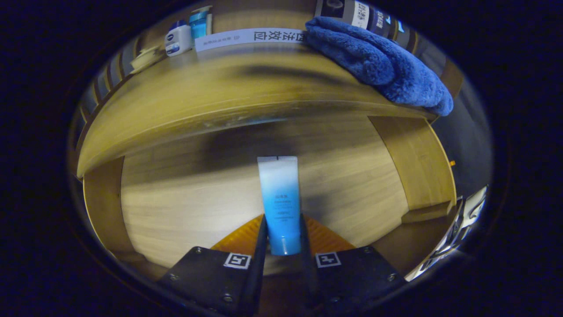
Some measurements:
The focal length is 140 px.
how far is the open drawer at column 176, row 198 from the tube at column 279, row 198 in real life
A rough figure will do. 14 cm.
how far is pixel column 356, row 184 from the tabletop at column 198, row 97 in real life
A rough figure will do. 20 cm.
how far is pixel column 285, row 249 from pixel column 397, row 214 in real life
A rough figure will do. 19 cm.
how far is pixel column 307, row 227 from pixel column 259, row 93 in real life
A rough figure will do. 12 cm.
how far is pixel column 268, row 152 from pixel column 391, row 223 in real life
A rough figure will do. 22 cm.
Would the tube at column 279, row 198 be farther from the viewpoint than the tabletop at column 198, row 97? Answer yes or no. Yes.
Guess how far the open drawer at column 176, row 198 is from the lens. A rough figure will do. 14 cm.
